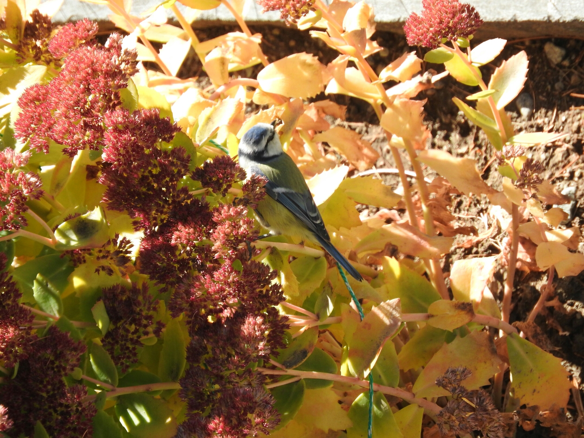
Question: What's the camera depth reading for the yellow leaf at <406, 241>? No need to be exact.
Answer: 534 mm

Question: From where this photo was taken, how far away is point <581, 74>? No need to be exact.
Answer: 659 mm

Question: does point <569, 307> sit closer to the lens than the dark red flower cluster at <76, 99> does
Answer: no

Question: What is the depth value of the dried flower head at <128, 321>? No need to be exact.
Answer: 428 mm

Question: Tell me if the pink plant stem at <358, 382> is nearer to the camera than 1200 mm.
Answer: yes

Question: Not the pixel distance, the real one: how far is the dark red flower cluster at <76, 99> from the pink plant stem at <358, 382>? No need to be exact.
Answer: 235 mm

